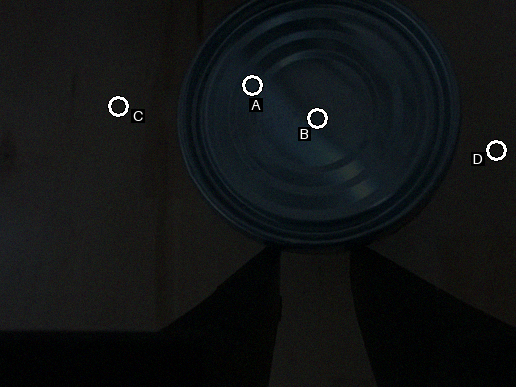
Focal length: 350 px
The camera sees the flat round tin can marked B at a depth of 97 mm.
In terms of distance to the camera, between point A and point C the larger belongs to point C.
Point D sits 118 mm from the camera.
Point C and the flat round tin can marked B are 92 mm apart.
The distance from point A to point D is 90 mm.
